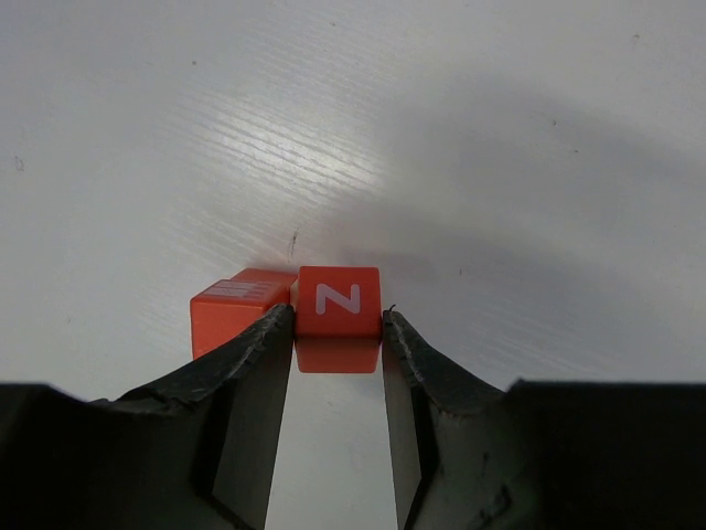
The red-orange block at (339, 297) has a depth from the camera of 15.3 centimetres.
